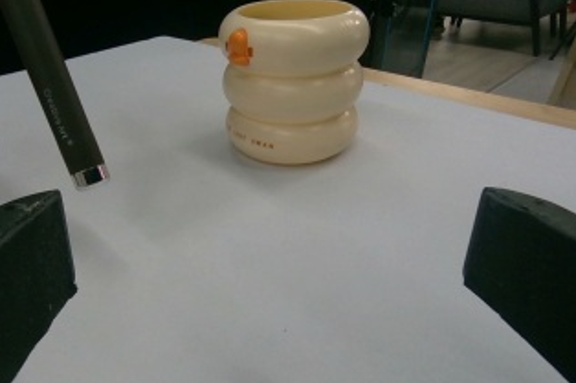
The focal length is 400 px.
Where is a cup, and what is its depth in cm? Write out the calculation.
Location: (294, 77)
Opposite edges: (222, 81), (362, 81)
Apparent size = 362 - 222 = 140 px
Actual size ~ 9.7 cm
Distance = focal length * actual size / apparent size = 400 * 9.7 / 140 = 27.7 cm
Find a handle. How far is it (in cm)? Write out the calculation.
Location: (48, 89)
Opposite edges: (35, 91), (71, 76)
Apparent size = sqrt((71 - 35)**2 + (91 - 76)**2) = 39 px
Actual size ~ 1.8 cm
Distance = focal length * actual size / apparent size = 400 * 1.8 / 39 = 18.5 cm
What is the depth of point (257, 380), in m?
0.161
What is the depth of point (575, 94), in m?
1.222
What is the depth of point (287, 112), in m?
0.266
